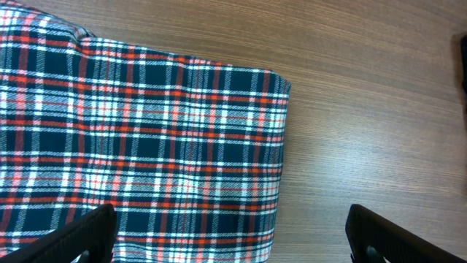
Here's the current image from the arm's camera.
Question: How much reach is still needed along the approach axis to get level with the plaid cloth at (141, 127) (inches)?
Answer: 5.5 inches

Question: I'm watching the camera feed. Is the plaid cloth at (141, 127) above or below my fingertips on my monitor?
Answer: above

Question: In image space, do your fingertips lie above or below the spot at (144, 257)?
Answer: above

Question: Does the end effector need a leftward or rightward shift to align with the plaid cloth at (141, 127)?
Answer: left

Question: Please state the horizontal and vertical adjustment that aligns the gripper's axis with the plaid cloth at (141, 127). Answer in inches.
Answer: left: 3.5 inches / down: 1.0 inches

